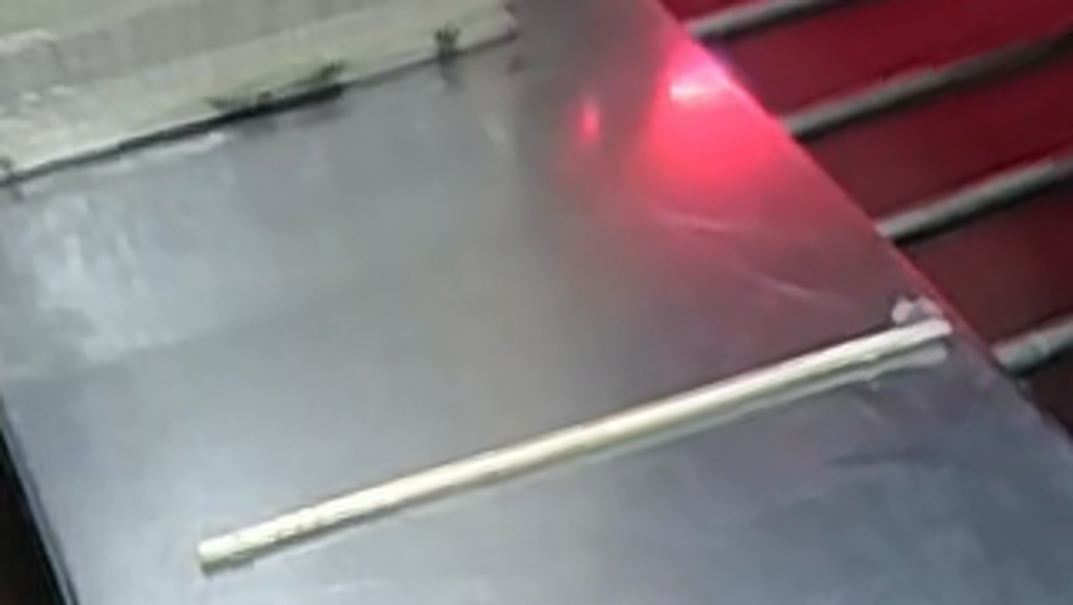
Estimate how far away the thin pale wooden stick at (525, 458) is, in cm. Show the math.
Endpoints: (200, 568), (950, 319)
Actual size ≈ 19.6 cm
Size in pixels = √((950 - 200)² + (568 - 319)²) = 790 px
Focal length ≈ 1920 px
Depth = focal length · actual size / size in pixels = 1920 · 19.6 / 790 = 47.6 cm
